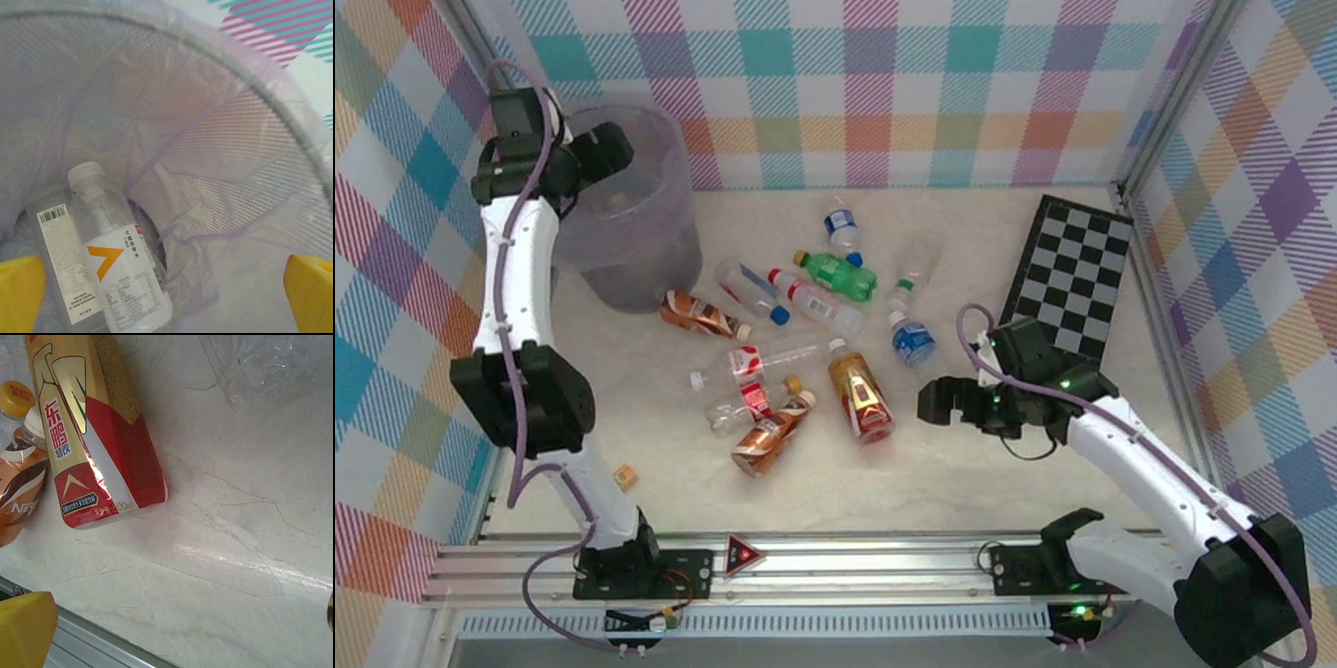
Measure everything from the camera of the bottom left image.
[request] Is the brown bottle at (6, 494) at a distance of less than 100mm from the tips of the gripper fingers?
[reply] No.
